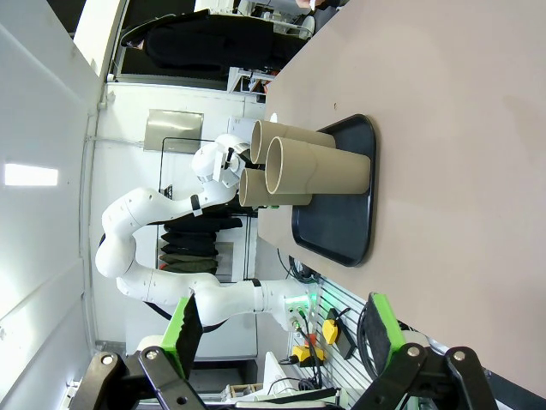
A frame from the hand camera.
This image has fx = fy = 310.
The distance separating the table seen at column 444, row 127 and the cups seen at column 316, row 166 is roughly 18.8 cm.
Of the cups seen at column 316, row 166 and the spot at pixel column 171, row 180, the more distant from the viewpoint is the spot at pixel column 171, row 180.
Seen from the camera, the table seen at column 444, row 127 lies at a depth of 33.2 cm.
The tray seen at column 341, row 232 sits 57.0 cm from the camera.
